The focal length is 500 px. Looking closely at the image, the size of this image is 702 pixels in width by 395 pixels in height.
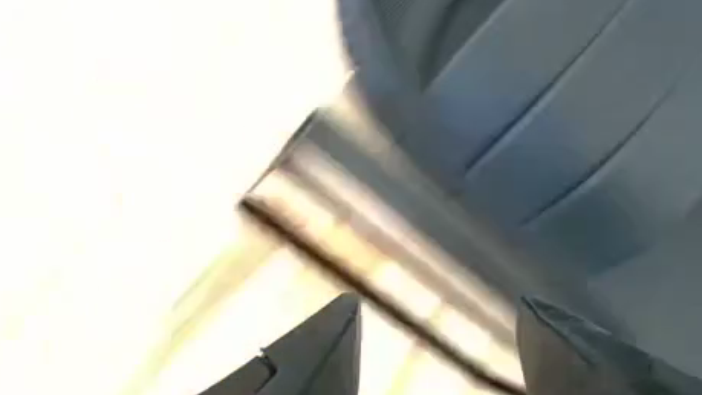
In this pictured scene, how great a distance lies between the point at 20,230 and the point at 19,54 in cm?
8.7

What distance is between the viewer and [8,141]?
0.26 m

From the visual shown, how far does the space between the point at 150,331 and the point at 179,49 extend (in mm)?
153

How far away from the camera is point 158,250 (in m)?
0.27

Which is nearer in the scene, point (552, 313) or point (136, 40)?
point (552, 313)

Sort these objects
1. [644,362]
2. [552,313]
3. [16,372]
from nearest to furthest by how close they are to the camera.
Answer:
[644,362]
[552,313]
[16,372]

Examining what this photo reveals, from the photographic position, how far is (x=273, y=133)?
296mm

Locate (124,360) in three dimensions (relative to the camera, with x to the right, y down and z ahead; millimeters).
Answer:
(-118, 85, 264)

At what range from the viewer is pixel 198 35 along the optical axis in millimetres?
288

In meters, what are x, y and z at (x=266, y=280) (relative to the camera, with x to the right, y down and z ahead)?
(-0.048, 0.048, 0.288)

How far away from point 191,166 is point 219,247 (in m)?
0.05

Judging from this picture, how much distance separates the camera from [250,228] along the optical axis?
0.29 metres

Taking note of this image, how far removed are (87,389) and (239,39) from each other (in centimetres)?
20.4

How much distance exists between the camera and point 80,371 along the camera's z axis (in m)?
0.26

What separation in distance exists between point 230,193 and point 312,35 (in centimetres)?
10.7

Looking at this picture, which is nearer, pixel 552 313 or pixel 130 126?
pixel 552 313

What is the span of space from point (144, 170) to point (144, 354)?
3.83 inches

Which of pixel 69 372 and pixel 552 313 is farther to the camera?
pixel 69 372

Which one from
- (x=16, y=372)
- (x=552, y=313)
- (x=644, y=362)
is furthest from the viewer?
(x=16, y=372)

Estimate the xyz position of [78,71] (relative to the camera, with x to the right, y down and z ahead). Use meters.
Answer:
(-0.138, -0.064, 0.269)

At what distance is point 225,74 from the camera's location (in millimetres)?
290

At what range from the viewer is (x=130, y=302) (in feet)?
0.88

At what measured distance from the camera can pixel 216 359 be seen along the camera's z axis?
27.7 centimetres
